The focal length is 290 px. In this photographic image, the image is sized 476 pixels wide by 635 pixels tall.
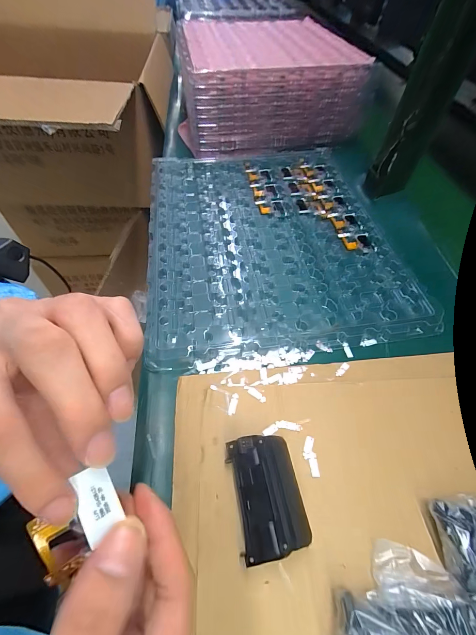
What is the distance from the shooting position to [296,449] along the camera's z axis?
22.5 centimetres

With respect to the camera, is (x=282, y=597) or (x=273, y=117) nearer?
(x=282, y=597)

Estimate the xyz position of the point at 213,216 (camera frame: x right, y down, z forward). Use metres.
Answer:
(-0.034, -0.143, 0.406)

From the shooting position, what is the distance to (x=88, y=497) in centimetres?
12.8

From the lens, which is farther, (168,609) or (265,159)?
(265,159)

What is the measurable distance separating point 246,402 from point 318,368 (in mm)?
78

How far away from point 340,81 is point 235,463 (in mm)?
576

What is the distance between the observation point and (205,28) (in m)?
0.596

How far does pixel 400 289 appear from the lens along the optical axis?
32.7 centimetres

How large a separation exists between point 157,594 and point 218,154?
544 millimetres

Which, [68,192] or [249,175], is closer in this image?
[249,175]

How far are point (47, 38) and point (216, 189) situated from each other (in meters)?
0.766

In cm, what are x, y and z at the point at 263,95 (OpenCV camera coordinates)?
(4.0, -35.1, 45.5)

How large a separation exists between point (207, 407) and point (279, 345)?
0.093m

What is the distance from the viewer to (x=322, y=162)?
1.604ft

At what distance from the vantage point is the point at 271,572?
184 mm

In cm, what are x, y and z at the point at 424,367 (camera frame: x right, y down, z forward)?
(17.2, 4.6, 26.6)

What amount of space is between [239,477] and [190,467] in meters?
0.043

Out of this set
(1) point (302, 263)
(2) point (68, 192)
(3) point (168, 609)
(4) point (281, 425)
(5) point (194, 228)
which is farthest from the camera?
(2) point (68, 192)

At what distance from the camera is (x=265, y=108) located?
46.6 centimetres

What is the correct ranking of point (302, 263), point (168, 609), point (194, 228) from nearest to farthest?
1. point (168, 609)
2. point (302, 263)
3. point (194, 228)

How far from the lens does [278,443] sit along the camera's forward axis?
0.216 m

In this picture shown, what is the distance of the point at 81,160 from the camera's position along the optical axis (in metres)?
0.627
